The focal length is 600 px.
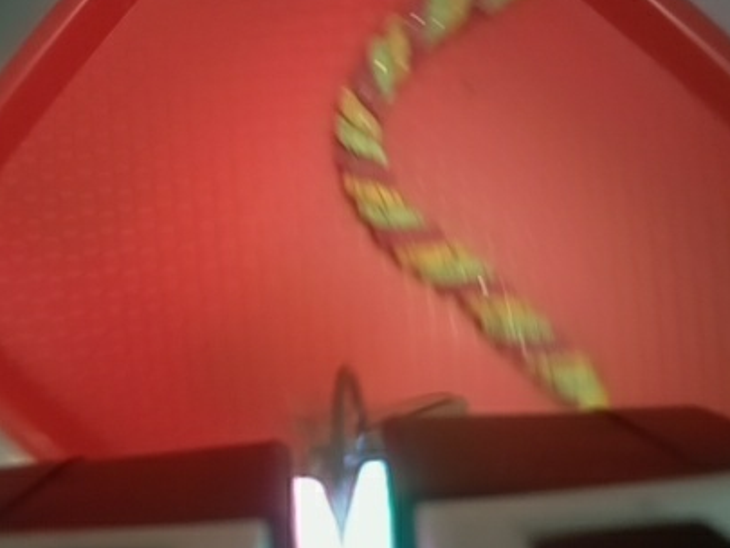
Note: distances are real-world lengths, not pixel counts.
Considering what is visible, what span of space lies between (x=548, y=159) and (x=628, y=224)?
4.0cm

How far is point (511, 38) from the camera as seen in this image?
231 mm

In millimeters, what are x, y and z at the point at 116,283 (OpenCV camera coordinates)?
(-98, 4, 229)

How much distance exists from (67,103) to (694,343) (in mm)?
264

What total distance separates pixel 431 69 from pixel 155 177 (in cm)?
11.5

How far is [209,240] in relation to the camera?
0.229 meters

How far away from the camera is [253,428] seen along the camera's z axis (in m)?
0.229

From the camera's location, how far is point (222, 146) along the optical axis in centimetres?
23.0

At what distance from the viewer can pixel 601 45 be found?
0.760 ft

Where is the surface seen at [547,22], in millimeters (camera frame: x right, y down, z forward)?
(71, -98, 232)

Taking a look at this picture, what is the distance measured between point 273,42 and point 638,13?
0.140 meters

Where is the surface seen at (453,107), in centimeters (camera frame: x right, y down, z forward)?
(3.4, -6.4, 23.1)

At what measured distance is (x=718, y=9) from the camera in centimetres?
23.2

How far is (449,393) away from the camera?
229 mm

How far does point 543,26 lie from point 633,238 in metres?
0.090

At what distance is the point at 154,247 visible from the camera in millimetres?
229

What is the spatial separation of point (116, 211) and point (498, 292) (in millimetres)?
151

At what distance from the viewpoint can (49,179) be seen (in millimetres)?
230
